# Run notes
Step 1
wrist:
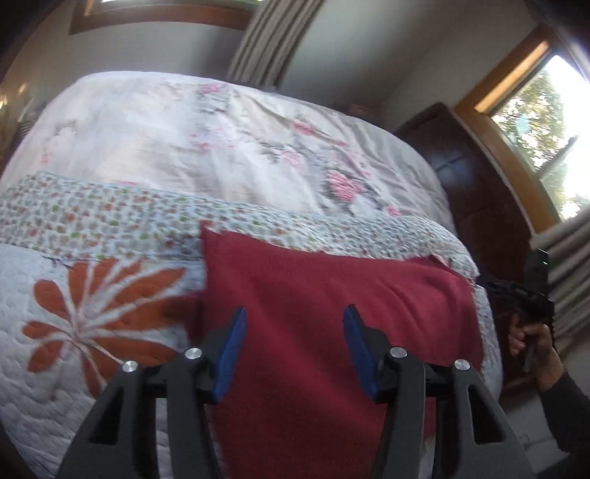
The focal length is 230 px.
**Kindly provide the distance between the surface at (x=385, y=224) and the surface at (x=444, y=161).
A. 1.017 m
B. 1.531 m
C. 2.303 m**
A

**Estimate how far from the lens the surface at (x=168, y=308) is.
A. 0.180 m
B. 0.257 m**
A

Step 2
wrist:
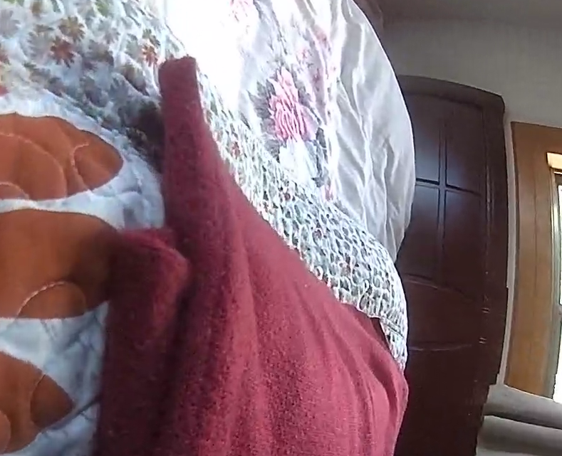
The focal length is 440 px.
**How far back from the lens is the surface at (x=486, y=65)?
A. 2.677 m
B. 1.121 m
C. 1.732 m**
C

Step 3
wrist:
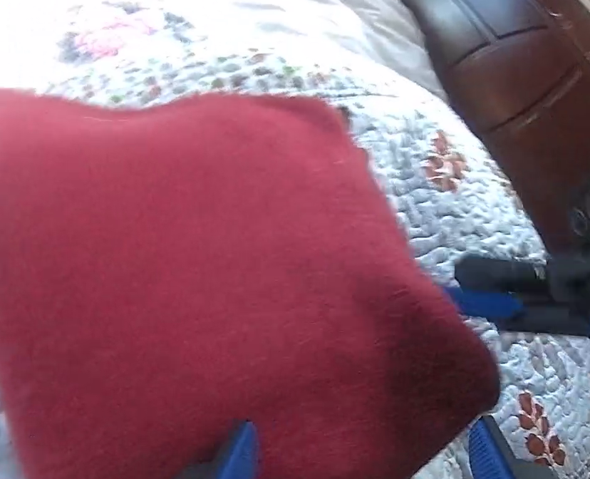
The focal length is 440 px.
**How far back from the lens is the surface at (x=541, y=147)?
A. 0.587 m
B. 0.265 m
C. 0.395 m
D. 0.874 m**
D

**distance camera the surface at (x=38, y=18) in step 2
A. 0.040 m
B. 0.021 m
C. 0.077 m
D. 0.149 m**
D

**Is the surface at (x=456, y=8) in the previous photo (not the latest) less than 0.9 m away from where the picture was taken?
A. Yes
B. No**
B

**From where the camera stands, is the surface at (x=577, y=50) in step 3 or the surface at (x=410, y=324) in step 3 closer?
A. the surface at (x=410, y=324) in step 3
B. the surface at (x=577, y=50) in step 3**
A

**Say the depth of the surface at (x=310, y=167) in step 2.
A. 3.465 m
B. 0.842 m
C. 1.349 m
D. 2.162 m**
B

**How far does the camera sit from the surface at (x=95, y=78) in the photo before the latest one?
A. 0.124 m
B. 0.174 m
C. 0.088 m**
B

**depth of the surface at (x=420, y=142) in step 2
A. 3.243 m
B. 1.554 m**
B

